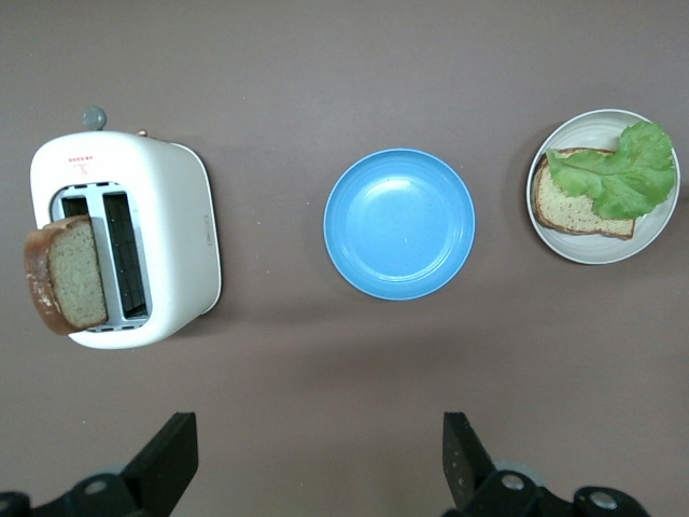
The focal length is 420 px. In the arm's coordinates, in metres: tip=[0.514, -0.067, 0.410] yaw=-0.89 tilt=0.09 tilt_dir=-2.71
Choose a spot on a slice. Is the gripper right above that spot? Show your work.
Slice: pixel (60, 257)
Spot straight below the gripper: (347, 254)
Offset right in the image ≈ -0.250 m
Offset up in the image ≈ 0.035 m
Image right, in the arm's axes = (cos(yaw), sin(yaw)) = (cos(-0.89), sin(-0.89)) = (0.629, -0.777)
Image up, in the arm's axes = (-sin(yaw), cos(yaw)) = (0.777, 0.629)
Move = offset right × image right + offset up × image up = -0.250 × (0.629, -0.777) + 0.035 × (0.777, 0.629) = (-0.130, 0.216) m
Goal = tip + move = (0.514, -0.067) + (-0.130, 0.216) = (0.384, 0.149) m
Length of the move = √((-0.130)² + 0.216²) = 0.252 m
Lined up (within 0.02 m)? 0.252 ≥ 0.02, so no
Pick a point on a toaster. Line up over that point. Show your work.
Toaster: pixel (142, 187)
Spot straight below the gripper: (347, 254)
Offset right in the image ≈ -0.196 m
Offset up in the image ≈ 0.095 m
Image right, in the arm's axes = (cos(yaw), sin(yaw)) = (cos(-0.89), sin(-0.89)) = (0.629, -0.777)
Image up, in the arm's axes = (-sin(yaw), cos(yaw)) = (0.777, 0.629)
Move = offset right × image right + offset up × image up = -0.196 × (0.629, -0.777) + 0.095 × (0.777, 0.629) = (-0.049, 0.212) m
Goal = tip + move = (0.514, -0.067) + (-0.049, 0.212) = (0.465, 0.145) m
Length of the move = √((-0.049)² + 0.212²) = 0.218 m
Lined up before moving (within 0.02 m)? 0.218 ≥ 0.02, so no
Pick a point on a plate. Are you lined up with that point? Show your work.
Plate: pixel (398, 220)
Spot straight below the gripper: (347, 254)
Offset right in the image ≈ 0.071 m
Offset up in the image ≈ 0.044 m
Image right, in the arm's axes = (cos(yaw), sin(yaw)) = (cos(-0.89), sin(-0.89)) = (0.629, -0.777)
Image up, in the arm's axes = (-sin(yaw), cos(yaw)) = (0.777, 0.629)
Move = offset right × image right + offset up × image up = 0.071 × (0.629, -0.777) + 0.044 × (0.777, 0.629) = (0.079, -0.027) m
Goal = tip + move = (0.514, -0.067) + (0.079, -0.027) = (0.593, -0.094) m
Length of the move = √(0.079² + (-0.027)²) = 0.083 m
Lined up (within 0.02 m)? 0.083 ≥ 0.02, so no
